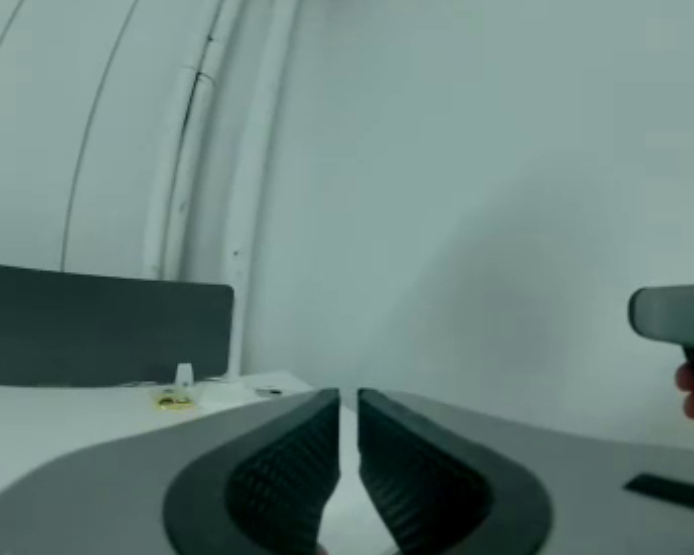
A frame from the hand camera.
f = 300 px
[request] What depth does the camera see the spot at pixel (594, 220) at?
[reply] About 16.8 inches from the camera.
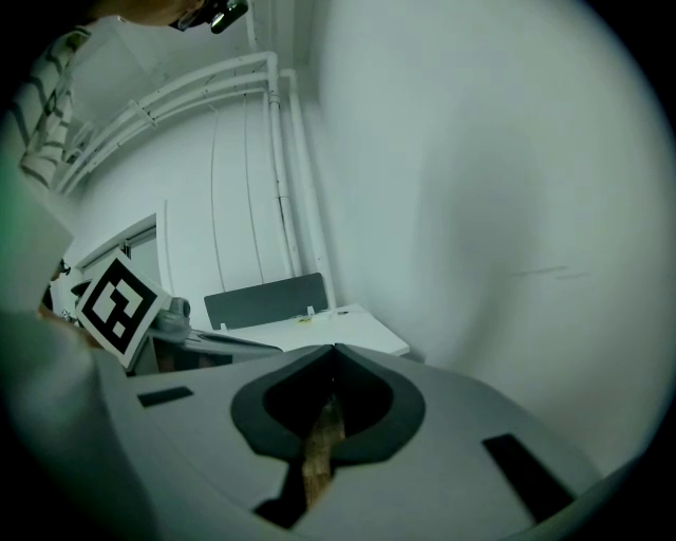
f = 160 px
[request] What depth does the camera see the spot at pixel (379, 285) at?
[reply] About 33.7 inches from the camera.
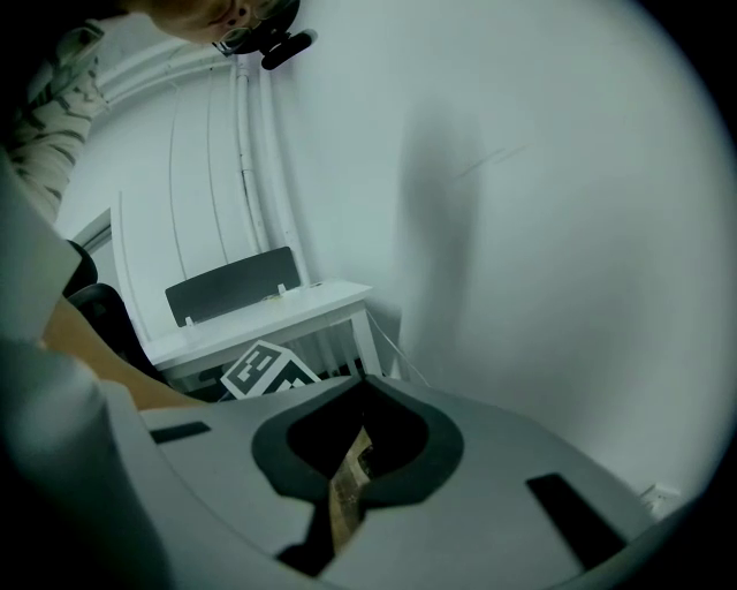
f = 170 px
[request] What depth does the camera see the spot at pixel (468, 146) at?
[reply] About 9.5 inches from the camera.
